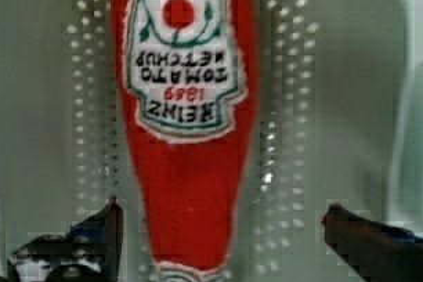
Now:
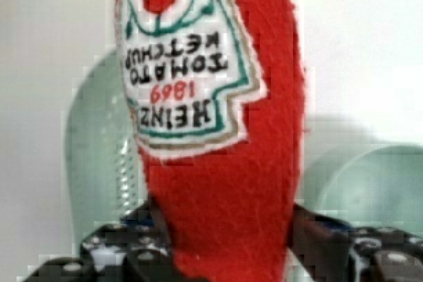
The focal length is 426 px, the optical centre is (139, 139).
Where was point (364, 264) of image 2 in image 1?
on the gripper
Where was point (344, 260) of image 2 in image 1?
on the gripper
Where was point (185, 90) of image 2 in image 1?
moved
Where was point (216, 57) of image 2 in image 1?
moved
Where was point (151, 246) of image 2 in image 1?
on the gripper
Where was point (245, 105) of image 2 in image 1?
moved
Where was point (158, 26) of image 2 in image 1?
moved
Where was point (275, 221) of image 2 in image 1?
moved
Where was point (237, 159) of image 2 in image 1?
moved
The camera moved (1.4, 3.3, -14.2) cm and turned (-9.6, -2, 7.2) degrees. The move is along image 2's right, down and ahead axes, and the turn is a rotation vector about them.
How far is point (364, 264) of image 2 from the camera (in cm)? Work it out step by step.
In image 1: it moves with the camera, so can't triangulate
Estimated depth ≈ 11.4 cm
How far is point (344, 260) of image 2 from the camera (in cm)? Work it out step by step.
In image 1: it moves with the camera, so can't triangulate
Estimated depth ≈ 12.3 cm
